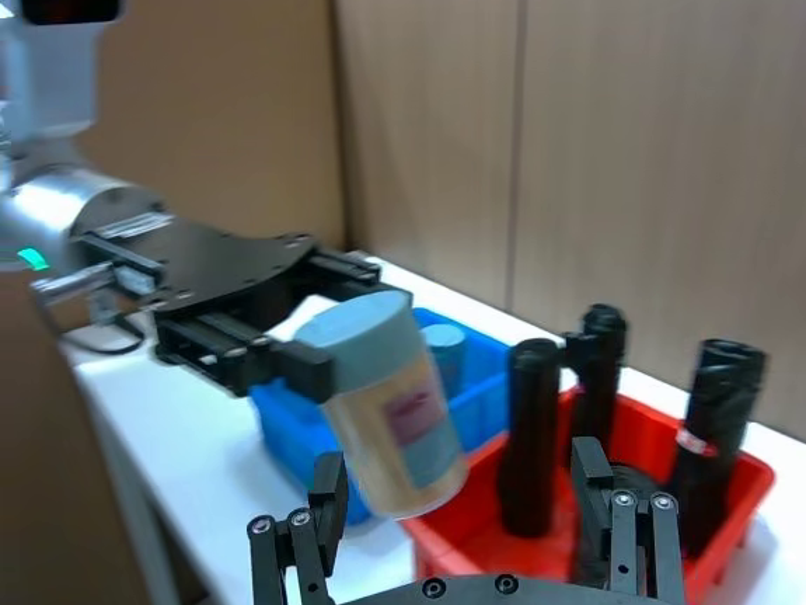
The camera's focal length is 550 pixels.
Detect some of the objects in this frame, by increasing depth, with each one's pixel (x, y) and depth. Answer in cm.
- black bottle: [726, 382], 38.1 cm
- black bottle: [524, 486], 42.0 cm
- black bottle: [596, 354], 45.0 cm
- blue plastic bin: [295, 430], 45.5 cm

